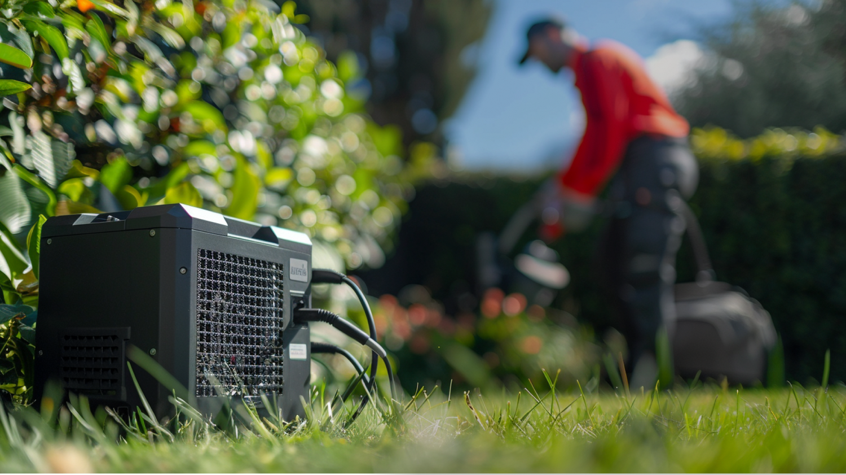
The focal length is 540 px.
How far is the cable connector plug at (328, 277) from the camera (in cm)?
126.9
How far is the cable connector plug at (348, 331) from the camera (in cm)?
113.7
